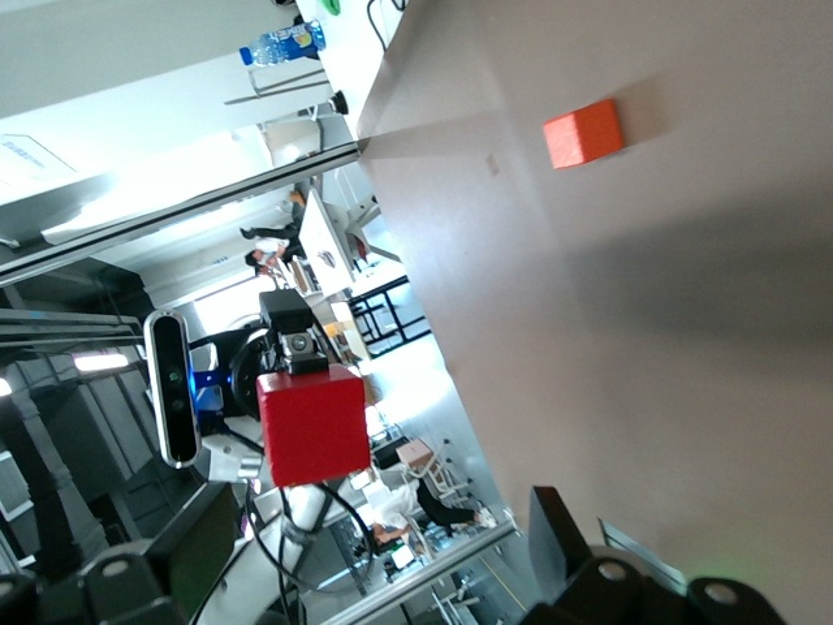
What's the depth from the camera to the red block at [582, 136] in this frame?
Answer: About 476 millimetres from the camera.
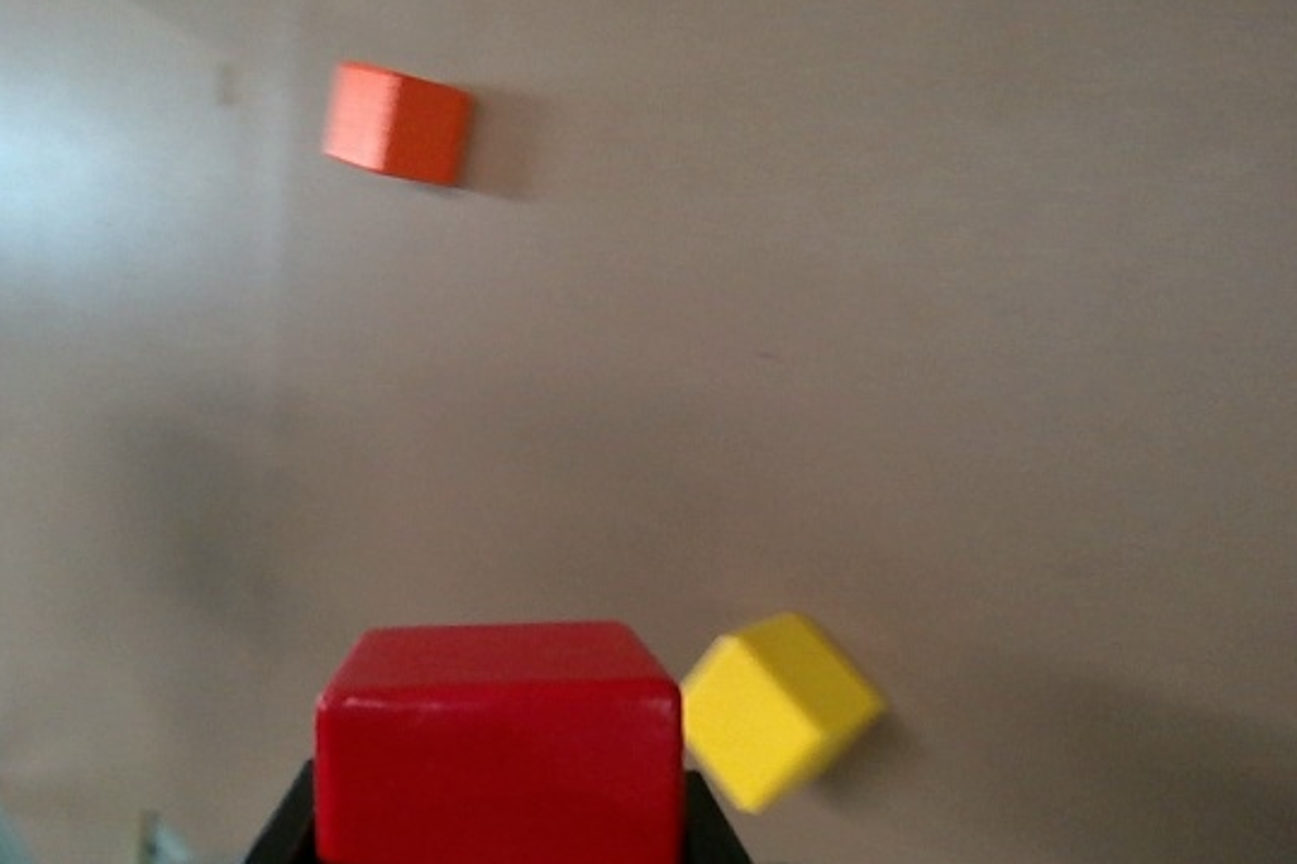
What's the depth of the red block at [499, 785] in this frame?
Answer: About 127 millimetres from the camera.
